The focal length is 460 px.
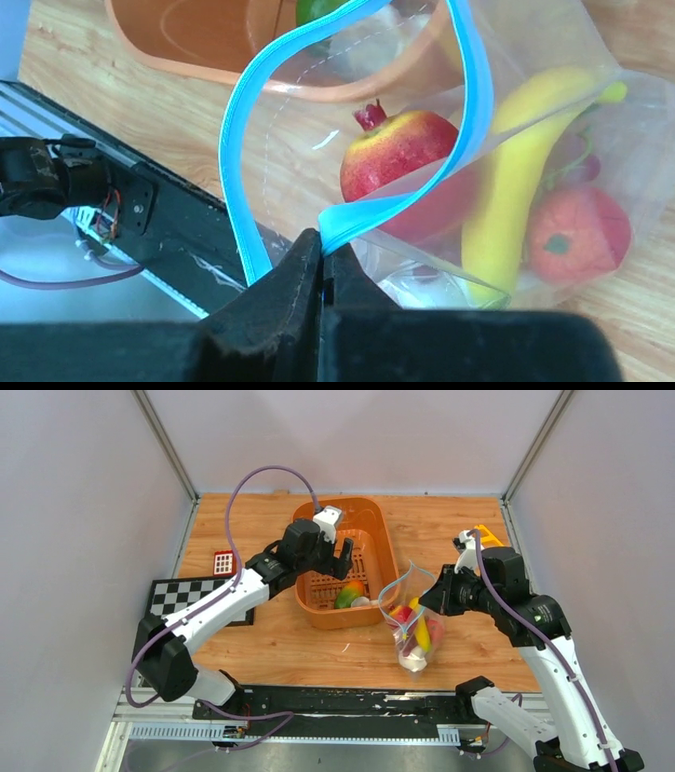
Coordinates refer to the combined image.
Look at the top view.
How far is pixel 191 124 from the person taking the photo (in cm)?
53.8

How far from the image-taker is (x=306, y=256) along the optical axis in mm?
122

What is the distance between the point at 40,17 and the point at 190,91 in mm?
330

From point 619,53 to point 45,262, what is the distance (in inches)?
30.25

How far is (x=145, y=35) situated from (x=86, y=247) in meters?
0.407

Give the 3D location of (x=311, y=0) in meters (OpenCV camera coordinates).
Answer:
(-0.021, -0.151, 0.366)

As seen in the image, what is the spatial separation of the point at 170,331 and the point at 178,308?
1.869ft

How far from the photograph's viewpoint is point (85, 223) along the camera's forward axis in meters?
0.642

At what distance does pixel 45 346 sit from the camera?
0.033m

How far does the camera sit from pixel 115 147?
1.976ft

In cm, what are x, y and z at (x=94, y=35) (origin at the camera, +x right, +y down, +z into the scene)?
(-32.5, -20.7, 61.7)

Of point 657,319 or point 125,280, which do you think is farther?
point 125,280

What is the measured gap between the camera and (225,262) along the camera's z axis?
0.518 m

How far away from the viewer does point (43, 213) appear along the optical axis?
20.73 inches

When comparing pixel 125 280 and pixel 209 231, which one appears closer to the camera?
pixel 209 231

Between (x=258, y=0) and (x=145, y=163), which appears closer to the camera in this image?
(x=258, y=0)

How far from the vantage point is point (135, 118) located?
58.5 cm
